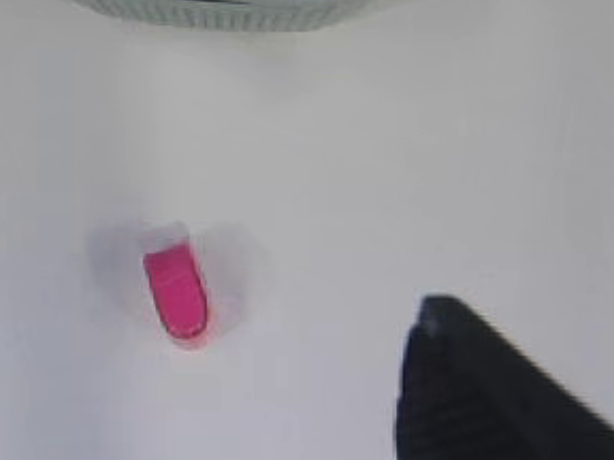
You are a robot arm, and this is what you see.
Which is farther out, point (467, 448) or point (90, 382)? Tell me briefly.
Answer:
Ranking point (467, 448) and point (90, 382) by depth, the farther comes out as point (90, 382).
